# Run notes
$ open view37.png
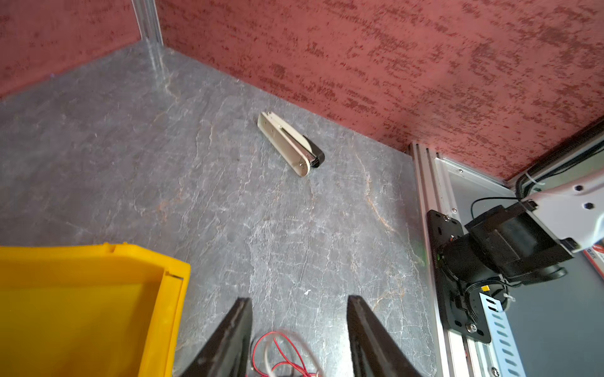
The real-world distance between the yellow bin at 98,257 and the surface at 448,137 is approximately 67.9 cm.
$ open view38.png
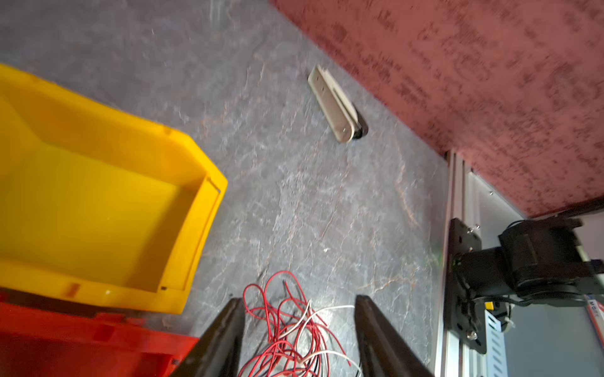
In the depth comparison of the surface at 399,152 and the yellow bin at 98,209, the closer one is the yellow bin at 98,209.
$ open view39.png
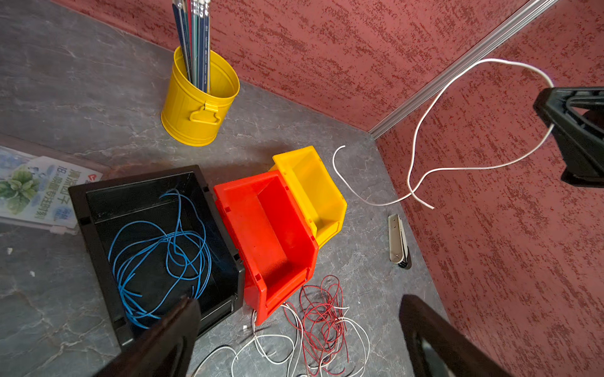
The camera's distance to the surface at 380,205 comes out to 68.6 cm.
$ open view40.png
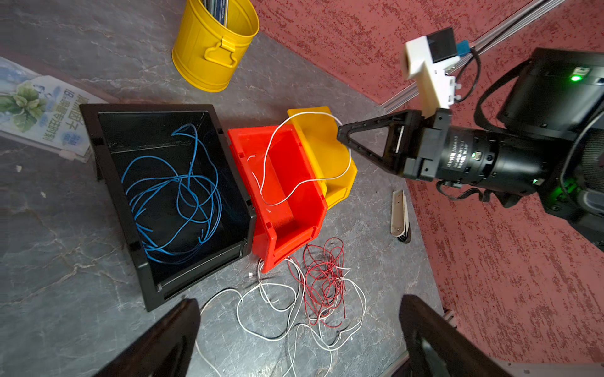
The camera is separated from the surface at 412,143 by 22.2 cm.
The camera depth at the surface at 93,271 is 20.8 cm.
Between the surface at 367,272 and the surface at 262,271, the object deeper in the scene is the surface at 367,272.
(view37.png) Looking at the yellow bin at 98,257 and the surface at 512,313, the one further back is the surface at 512,313.
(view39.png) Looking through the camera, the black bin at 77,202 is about 19.0 cm away.
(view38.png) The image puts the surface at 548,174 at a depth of 48.6 cm.
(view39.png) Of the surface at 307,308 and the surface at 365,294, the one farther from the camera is the surface at 365,294.
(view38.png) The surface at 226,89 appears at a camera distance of 32.4 cm.
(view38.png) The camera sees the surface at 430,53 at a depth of 45.0 cm.
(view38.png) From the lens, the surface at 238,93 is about 33.1 cm away.
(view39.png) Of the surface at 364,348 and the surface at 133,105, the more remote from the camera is the surface at 364,348.
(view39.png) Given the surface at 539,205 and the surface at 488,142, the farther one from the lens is the surface at 488,142.
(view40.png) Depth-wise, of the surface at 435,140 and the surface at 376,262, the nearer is the surface at 435,140.
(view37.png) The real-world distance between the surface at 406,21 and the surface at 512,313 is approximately 51.4 cm.
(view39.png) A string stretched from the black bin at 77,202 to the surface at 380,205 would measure 67.8 cm.
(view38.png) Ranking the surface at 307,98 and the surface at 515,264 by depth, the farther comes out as the surface at 307,98.
